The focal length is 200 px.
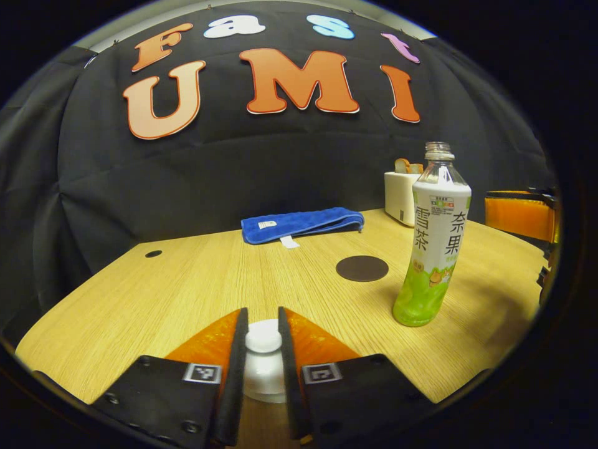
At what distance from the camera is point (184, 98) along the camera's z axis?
1.402 ft

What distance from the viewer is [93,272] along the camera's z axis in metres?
0.431

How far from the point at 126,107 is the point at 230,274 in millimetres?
707

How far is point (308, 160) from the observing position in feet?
1.915

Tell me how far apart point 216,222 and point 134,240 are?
338 mm

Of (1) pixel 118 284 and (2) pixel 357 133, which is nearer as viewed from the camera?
(1) pixel 118 284

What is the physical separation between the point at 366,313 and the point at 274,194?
1.578 ft

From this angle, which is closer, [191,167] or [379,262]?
[379,262]

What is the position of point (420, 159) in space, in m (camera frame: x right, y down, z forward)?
(0.486, -0.276, 0.631)

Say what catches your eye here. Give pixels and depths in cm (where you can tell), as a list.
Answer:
- wooden table (185, 280): 33.3 cm
- folded blue towel (300, 223): 57.1 cm
- uncapped water bottle (433, 237)
- white teacup lid (263, 368): 8.1 cm

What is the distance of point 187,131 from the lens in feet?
1.555

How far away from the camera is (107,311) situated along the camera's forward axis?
18.6 centimetres

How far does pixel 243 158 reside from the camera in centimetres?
54.9

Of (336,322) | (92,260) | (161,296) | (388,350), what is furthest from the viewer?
(92,260)

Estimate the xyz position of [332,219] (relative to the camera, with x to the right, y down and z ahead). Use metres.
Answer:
(0.094, -0.015, 0.541)

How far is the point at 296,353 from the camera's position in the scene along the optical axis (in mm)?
86

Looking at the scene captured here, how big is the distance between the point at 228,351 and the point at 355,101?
721mm

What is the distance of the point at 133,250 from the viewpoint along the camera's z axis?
0.496m
